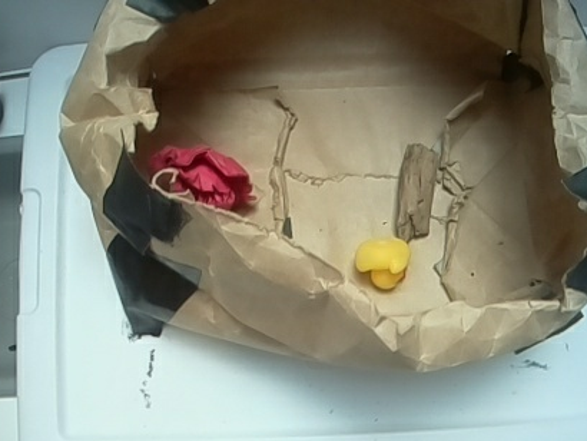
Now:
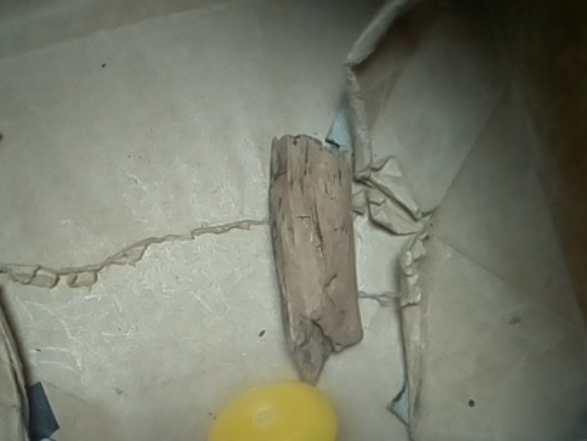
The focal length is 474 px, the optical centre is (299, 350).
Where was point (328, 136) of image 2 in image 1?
[432, 148]
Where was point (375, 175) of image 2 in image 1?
[449, 167]
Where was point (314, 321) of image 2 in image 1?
[410, 215]
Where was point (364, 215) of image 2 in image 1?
[440, 183]
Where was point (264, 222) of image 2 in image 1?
[396, 177]
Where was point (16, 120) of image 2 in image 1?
[304, 115]
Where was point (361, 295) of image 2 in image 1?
[431, 216]
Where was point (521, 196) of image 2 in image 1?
[514, 190]
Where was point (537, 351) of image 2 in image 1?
[507, 257]
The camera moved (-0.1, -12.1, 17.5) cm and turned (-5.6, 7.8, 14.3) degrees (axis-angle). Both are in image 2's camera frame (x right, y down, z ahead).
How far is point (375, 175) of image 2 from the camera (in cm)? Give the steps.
In image 1: (449, 167)
Lens distortion: small
Without the rotation = (449, 167) rotated by (5.6, -7.8, -14.3) degrees = (331, 93)
Shift in y = 93 - 175 = -82 px
Pixels from centre = 93 - 350 = -257 px
Depth = (focal length * move down - pixels from centre * move ahead) / shift = (474 * (-12.1) - (-257) * 17.5) / (-82) = (-5735.4 - (-4497.5)) / (-82) = -1237.9 / (-82) = 15.1 cm
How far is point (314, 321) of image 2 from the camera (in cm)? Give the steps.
In image 1: (410, 215)
Lens distortion: small
Without the rotation = (410, 215) rotated by (5.6, -7.8, -14.3) degrees = (304, 151)
Shift in y = 151 - 321 = -170 px
Pixels from centre = 151 - 350 = -199 px
Depth = (focal length * move down - pixels from centre * move ahead) / shift = (474 * (-12.1) - (-199) * 17.5) / (-170) = (-5735.4 - (-3482.5)) / (-170) = -2252.9 / (-170) = 13.3 cm
